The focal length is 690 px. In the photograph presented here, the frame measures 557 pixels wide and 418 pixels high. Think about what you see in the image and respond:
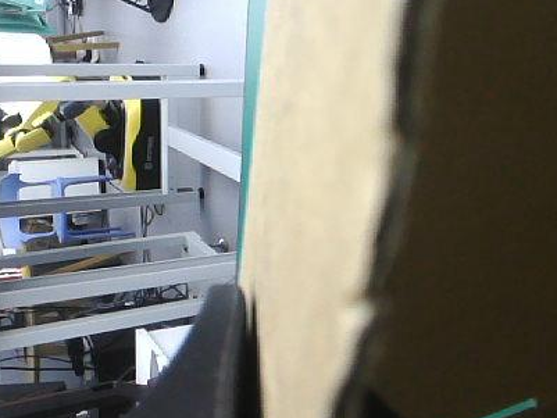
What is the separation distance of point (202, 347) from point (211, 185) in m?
2.673

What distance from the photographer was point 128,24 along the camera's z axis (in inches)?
140.91

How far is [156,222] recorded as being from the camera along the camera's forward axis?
3.449 meters

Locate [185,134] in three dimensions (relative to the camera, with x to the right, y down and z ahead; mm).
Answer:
(-364, -294, 2658)

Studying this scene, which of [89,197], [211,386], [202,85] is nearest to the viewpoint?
[211,386]

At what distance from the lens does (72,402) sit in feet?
4.982

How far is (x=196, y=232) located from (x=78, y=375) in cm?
87.7

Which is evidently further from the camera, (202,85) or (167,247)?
(167,247)

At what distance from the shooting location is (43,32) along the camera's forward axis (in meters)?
3.130

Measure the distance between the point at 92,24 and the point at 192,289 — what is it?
8.546 feet

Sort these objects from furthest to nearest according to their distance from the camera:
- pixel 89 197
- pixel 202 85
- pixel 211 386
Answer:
pixel 89 197 > pixel 202 85 > pixel 211 386

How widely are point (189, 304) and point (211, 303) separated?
205.0cm

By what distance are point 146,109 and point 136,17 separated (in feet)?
2.134

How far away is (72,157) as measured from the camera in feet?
12.359

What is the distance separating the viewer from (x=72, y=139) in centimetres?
378.2

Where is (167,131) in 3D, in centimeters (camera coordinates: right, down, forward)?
(-46.8, -32.7, 285.7)

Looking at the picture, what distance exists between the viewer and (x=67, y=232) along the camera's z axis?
11.672 feet

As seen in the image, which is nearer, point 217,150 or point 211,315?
point 211,315

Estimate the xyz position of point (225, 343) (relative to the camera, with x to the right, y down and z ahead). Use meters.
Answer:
(-0.007, 0.018, 0.095)

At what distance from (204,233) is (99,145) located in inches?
33.90

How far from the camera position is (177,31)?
9.572 feet

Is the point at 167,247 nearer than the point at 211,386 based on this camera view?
No

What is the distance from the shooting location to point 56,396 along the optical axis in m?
1.531
